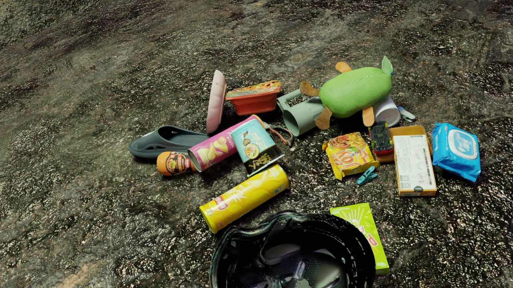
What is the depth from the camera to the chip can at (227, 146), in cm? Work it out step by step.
Edge pixels: (192, 161), (263, 122)
Real span across the view ≈ 21.8 cm
Span in the image = √((263 - 192)² + (161 - 122)²) = 81 px
Focal length ≈ 370 px
Distance from the camera = focal length · real span / span in the image = 370 · 21.8 / 81 = 99.6 cm
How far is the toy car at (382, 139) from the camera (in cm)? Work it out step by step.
Edge pixels: (376, 122), (385, 153)
Real span across the view ≈ 8.0 cm
Span in the image = √((385 - 376)² + (153 - 122)²) = 32 px
Distance from the camera = focal length · real span / span in the image = 370 · 8.0 / 32 = 92.5 cm
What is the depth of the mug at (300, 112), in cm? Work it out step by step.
Edge pixels: (292, 91), (311, 129)
Real span across the view ≈ 11.8 cm
Span in the image = √((311 - 292)² + (129 - 91)²) = 42 px
Distance from the camera = focal length · real span / span in the image = 370 · 11.8 / 42 = 104.0 cm
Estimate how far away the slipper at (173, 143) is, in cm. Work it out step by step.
Edge pixels: (129, 150), (208, 135)
Real span across the view ≈ 23.6 cm
Span in the image = √((208 - 129)² + (150 - 135)²) = 80 px
Distance from the camera = focal length · real span / span in the image = 370 · 23.6 / 80 = 109.2 cm
